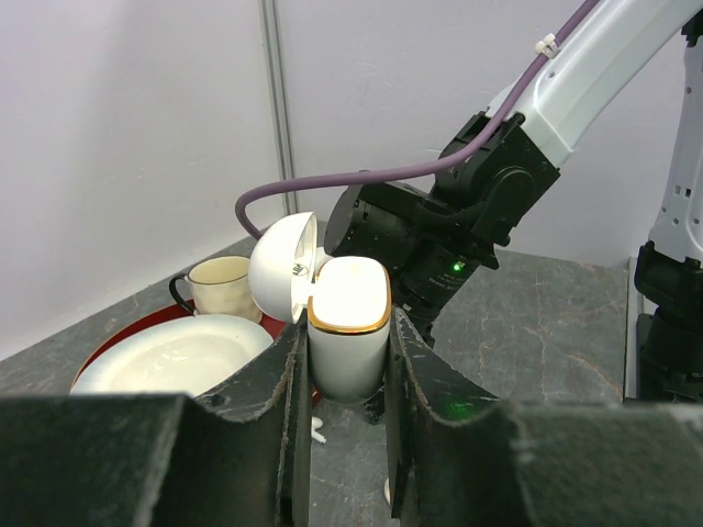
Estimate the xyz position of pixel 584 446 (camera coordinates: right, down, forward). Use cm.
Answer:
(1.7, 1.3, 3.2)

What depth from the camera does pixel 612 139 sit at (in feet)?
2.236

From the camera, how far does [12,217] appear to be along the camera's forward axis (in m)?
0.571

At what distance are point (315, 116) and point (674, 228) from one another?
72.1 centimetres

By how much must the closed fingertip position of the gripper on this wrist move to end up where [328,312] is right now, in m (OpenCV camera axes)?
(-0.006, -0.007, -0.037)

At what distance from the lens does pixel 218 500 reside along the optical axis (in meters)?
0.049

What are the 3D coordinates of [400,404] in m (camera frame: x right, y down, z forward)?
(0.009, 0.031, 0.094)

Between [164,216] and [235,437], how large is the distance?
809 mm

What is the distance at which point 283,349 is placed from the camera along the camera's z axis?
10.6cm

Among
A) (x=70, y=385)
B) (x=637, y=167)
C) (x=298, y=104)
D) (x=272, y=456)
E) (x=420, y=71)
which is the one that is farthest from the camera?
(x=298, y=104)

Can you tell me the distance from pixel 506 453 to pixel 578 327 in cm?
59.7

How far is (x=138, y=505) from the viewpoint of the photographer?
31mm

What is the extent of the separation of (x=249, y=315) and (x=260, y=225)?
0.461m

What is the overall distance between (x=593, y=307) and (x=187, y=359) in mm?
548

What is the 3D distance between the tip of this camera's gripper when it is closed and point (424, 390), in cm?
6.9

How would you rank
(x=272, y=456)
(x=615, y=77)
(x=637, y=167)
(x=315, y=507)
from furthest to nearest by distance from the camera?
(x=637, y=167)
(x=315, y=507)
(x=615, y=77)
(x=272, y=456)

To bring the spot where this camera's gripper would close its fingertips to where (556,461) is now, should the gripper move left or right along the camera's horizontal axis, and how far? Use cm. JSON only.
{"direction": "right", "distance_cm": 1.6}

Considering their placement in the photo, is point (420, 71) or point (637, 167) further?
point (420, 71)

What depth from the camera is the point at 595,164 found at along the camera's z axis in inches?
27.80

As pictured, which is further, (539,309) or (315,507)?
(539,309)

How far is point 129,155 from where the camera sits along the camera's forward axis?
0.695 metres

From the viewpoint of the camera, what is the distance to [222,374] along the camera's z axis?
484mm

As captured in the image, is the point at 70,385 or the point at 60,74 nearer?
the point at 70,385

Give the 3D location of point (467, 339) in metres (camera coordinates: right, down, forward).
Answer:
(0.141, 0.095, 0.554)

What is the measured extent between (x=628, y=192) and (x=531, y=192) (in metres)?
0.519

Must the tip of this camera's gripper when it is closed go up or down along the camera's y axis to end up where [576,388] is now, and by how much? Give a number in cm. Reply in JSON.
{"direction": "down", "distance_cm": 11.5}

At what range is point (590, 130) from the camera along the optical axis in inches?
27.20
